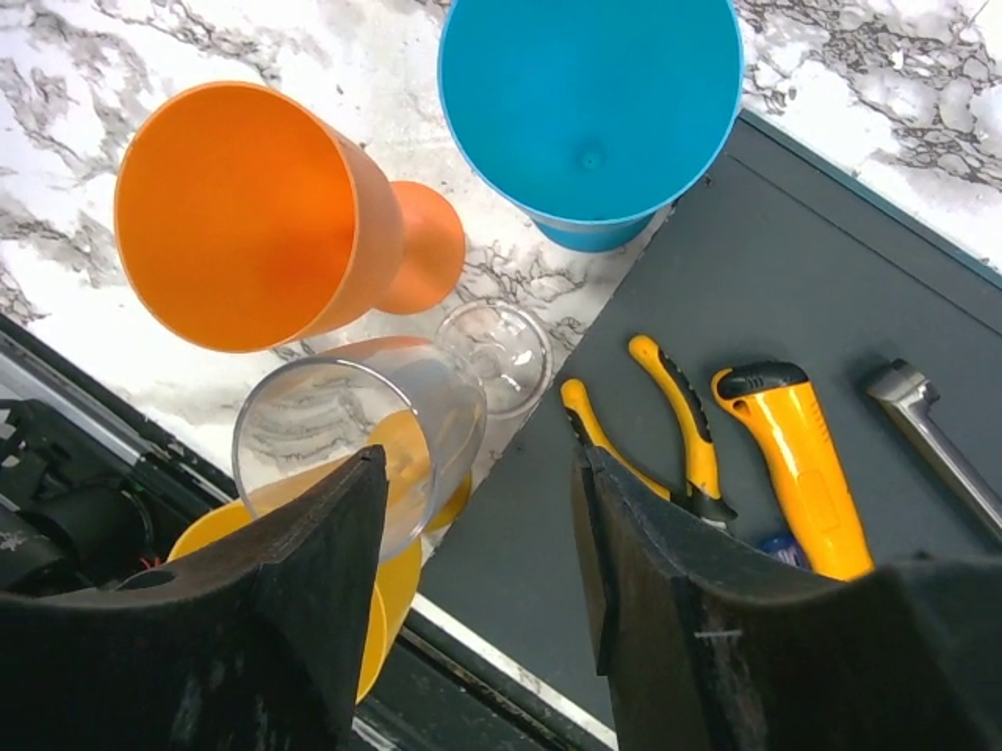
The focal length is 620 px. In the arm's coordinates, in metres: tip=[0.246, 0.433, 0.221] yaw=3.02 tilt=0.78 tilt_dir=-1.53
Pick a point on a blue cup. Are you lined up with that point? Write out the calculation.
Blue cup: pixel (589, 108)
Spot straight below the gripper: (546, 387)
Error right in the image: about 0.023 m
Error up in the image: about 0.120 m
Image right, in the arm's axes = (cos(yaw), sin(yaw)) = (cos(3.02), sin(3.02)) = (-0.993, 0.121)
Image up, in the arm's axes = (-sin(yaw), cos(yaw)) = (-0.121, -0.993)
Move = error right * image right + error up * image up = 0.023 * (-0.993, 0.121) + 0.120 * (-0.121, -0.993) = (-0.037, -0.116) m
Target = tip + move = (0.246, 0.433) + (-0.037, -0.116) = (0.209, 0.317) m
Length of the move = sqrt((-0.037)^2 + (-0.116)^2) = 0.122 m
Lined up (within 0.02 m)? 0.122 >= 0.02, so no
